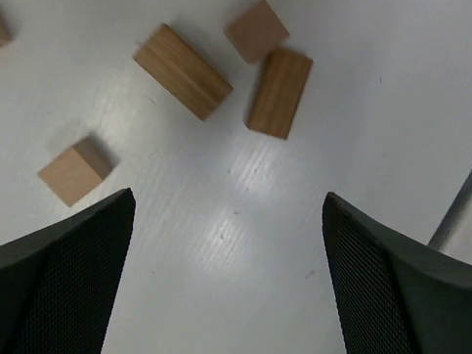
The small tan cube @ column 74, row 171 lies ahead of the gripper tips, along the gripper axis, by 6.4 centimetres.
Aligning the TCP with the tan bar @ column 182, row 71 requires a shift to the left.
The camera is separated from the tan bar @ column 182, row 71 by 24.0 centimetres.
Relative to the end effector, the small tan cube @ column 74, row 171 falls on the left.
